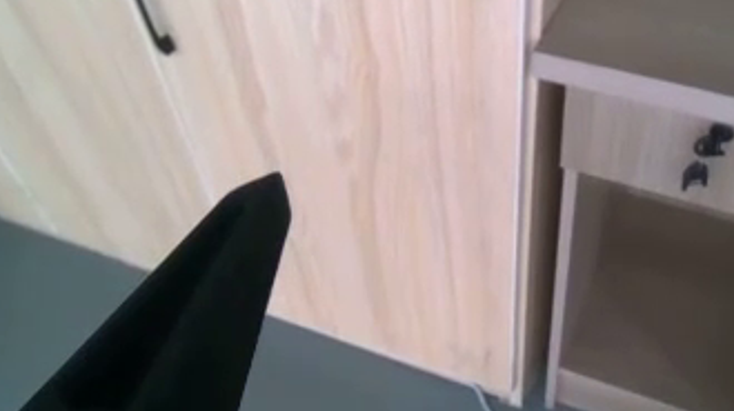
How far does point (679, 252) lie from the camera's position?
1.041 m

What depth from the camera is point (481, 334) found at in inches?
35.53

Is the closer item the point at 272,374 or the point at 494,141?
the point at 494,141

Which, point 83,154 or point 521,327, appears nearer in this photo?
point 521,327

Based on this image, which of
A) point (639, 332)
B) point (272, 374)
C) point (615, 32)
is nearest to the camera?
point (615, 32)

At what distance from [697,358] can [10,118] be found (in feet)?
3.195

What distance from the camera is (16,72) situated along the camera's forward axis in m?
0.967

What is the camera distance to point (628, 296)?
3.308ft

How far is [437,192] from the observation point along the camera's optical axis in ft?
2.480

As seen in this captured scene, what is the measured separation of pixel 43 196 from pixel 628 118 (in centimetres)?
90.9

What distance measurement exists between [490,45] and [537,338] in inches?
18.18

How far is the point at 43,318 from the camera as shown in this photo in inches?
49.75

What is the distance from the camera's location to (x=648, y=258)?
1043 millimetres

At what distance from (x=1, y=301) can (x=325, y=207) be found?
712 millimetres

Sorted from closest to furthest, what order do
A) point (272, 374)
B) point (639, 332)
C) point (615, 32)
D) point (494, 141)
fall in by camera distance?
1. point (615, 32)
2. point (494, 141)
3. point (639, 332)
4. point (272, 374)

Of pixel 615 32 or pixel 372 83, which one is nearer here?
pixel 615 32

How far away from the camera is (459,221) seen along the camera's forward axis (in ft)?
2.542

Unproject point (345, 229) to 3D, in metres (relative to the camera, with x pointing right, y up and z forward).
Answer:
(-0.022, -0.030, 0.872)

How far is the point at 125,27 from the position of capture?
804mm

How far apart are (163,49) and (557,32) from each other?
0.399 meters

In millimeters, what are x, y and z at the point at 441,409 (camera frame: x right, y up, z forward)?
(109, -298, 1051)

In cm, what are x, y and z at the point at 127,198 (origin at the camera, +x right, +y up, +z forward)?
(-31.7, 0.7, 106.2)

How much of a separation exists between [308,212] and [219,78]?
18.4 cm
